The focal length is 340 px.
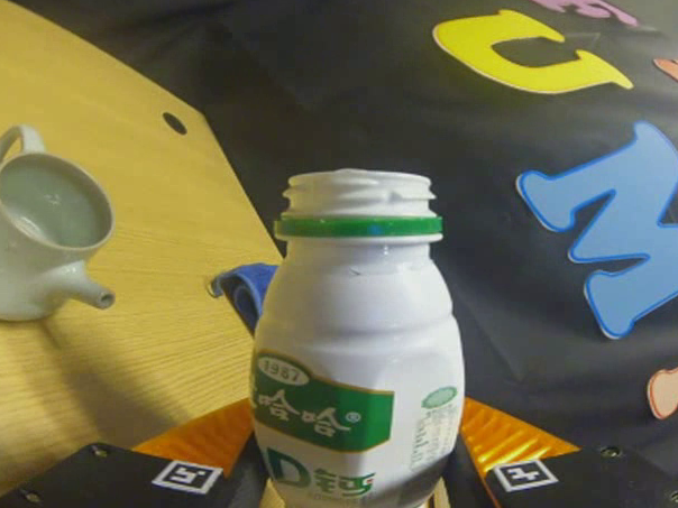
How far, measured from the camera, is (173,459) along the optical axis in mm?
74

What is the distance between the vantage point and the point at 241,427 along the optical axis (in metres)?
0.103

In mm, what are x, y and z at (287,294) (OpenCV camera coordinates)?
(-13, 11, 84)

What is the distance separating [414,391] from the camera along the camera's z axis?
0.248ft

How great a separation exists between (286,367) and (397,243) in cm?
4.3

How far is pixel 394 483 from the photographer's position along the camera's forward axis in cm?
7.9

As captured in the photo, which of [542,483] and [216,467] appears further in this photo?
[216,467]

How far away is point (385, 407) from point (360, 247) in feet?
0.144

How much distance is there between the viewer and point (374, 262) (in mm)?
79

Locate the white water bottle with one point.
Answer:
(355,357)

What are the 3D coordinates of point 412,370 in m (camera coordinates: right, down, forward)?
(0.018, 0.031, 0.075)

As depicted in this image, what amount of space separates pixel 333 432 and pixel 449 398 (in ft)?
0.111

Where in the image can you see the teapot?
[17,234]

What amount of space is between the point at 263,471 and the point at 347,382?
0.065 metres

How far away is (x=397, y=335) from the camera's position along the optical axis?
0.076m

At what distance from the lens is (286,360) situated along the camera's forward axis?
0.078 metres

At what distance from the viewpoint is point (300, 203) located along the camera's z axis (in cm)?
8.7

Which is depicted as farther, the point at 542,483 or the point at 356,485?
the point at 356,485
